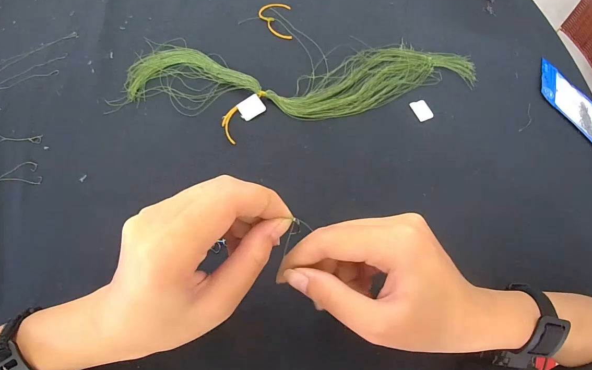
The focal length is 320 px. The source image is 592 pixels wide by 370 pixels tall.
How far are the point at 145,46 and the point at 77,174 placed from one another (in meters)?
0.152

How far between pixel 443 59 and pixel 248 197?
29.2 centimetres

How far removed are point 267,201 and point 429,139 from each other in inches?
7.54

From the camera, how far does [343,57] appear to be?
0.297 m

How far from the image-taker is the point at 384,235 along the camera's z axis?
14.8cm

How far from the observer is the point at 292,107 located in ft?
0.880

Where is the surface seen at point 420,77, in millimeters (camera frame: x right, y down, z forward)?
(128, -109, 298)

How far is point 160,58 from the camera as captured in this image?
0.281 metres

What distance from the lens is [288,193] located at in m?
0.240

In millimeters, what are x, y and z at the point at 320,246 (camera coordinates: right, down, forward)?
(13, 31, 160)

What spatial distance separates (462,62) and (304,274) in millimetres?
299

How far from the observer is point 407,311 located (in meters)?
0.136

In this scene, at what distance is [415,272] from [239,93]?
20.8 centimetres

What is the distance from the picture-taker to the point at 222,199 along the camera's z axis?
127mm

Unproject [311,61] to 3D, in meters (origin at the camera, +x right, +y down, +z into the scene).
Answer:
(0.016, -0.118, 0.292)

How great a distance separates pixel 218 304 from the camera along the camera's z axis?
5.51 inches

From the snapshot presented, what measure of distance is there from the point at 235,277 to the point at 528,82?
0.405m

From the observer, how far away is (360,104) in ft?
0.909
